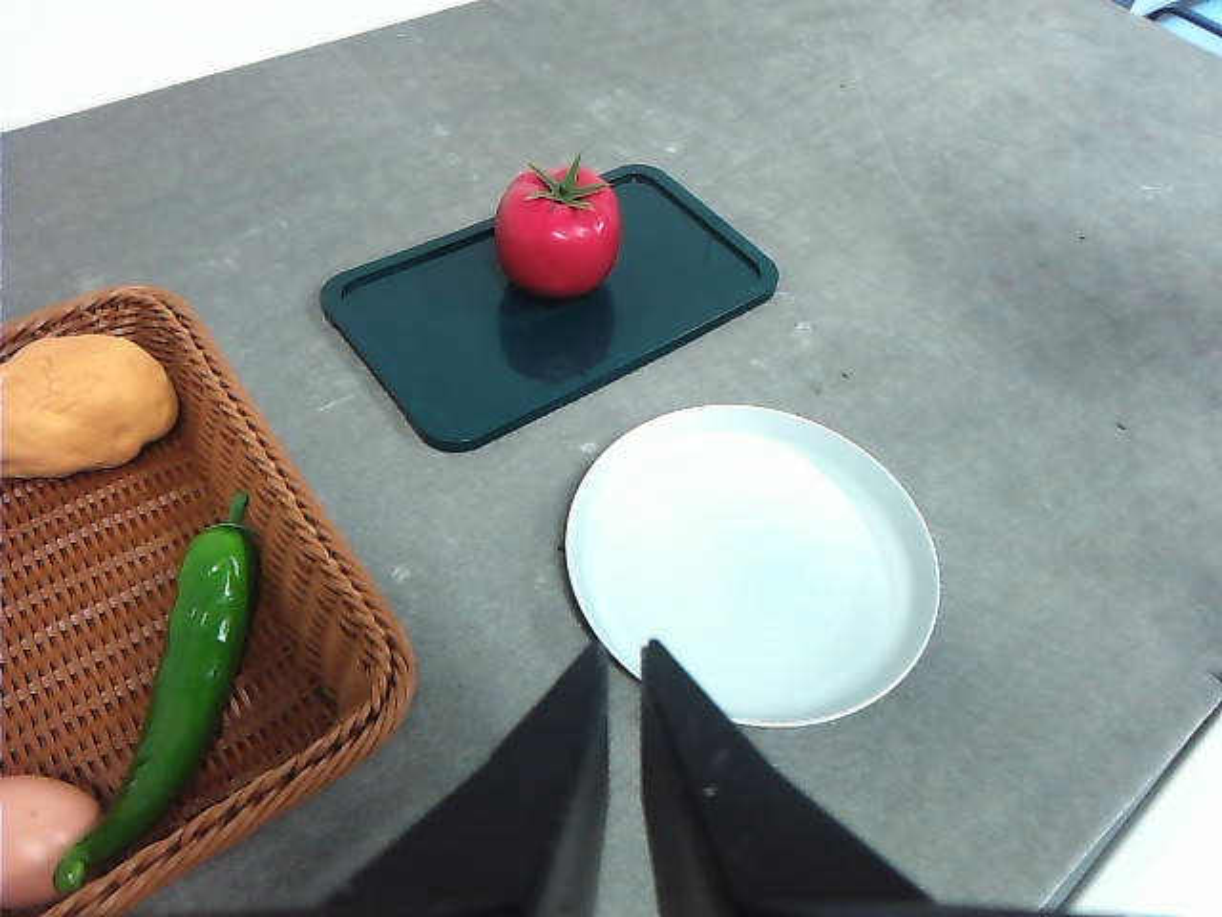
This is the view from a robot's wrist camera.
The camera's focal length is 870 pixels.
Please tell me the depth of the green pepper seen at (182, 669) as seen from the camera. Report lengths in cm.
35.4 cm
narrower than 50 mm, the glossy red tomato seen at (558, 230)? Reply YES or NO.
NO
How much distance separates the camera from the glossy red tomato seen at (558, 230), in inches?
20.2 in
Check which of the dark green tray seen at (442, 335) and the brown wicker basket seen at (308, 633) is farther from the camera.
The dark green tray
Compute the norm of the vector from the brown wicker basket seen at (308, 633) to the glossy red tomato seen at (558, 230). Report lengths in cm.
26.9 cm
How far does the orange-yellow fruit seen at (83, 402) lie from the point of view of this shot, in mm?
400 mm
